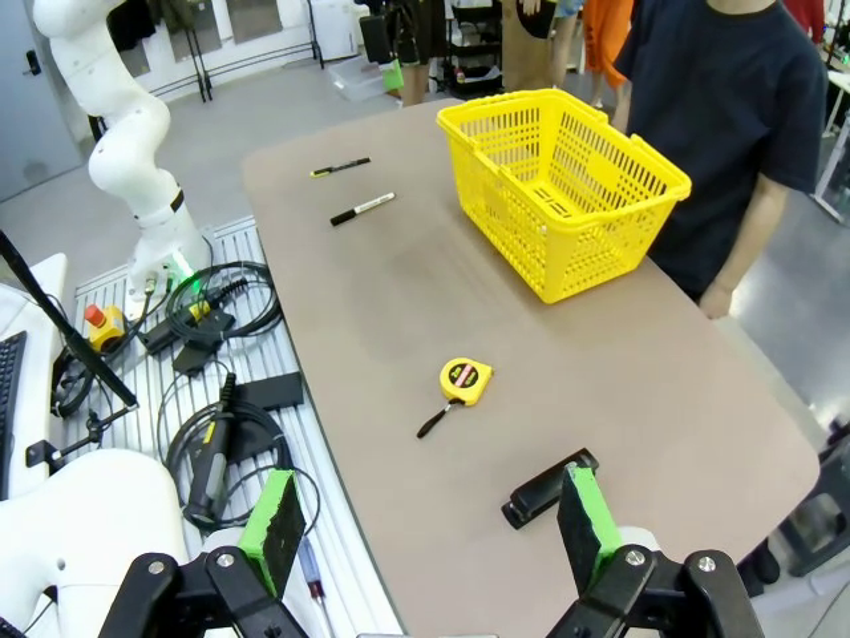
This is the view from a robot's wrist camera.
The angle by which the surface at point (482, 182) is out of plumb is 11 deg.
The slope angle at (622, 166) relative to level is 81 deg.
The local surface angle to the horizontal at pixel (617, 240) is 81 deg.
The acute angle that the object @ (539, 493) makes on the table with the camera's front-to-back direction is 59 deg.
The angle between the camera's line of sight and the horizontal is 50 deg.
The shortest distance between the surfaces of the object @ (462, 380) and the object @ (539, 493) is 12.8 cm.
